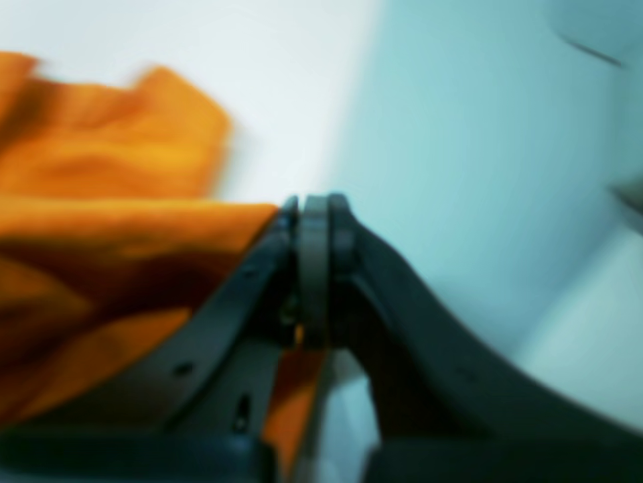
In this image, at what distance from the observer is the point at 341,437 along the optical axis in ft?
0.566

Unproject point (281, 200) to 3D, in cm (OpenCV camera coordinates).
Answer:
(-2.0, -2.1, 18.4)

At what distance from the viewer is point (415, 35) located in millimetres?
222

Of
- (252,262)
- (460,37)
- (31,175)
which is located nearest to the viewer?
(252,262)

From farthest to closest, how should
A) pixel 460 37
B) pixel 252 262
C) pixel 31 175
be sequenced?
pixel 460 37 → pixel 31 175 → pixel 252 262

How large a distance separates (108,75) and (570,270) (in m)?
0.279

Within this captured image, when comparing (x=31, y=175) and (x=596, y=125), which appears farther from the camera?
(x=596, y=125)

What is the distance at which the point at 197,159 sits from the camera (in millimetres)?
173

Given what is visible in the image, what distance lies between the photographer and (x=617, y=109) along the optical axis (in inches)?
10.59

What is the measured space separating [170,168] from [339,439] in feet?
0.488

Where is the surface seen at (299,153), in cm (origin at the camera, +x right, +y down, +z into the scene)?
(-1.2, -4.6, 19.1)

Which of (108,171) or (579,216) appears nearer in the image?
(108,171)

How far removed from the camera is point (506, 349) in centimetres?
20.7

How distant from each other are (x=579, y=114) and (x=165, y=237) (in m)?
0.274

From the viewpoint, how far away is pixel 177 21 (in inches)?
7.19

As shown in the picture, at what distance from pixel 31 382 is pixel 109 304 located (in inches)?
1.66

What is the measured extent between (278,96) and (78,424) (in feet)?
0.577

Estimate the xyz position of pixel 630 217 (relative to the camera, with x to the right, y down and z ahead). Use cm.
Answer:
(21.3, -1.6, 25.0)

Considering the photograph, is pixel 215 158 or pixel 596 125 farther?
pixel 596 125

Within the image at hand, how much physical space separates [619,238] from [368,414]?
207 mm

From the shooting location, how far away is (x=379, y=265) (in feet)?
0.274

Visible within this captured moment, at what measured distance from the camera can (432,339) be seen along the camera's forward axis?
0.207 ft

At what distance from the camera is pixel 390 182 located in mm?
203
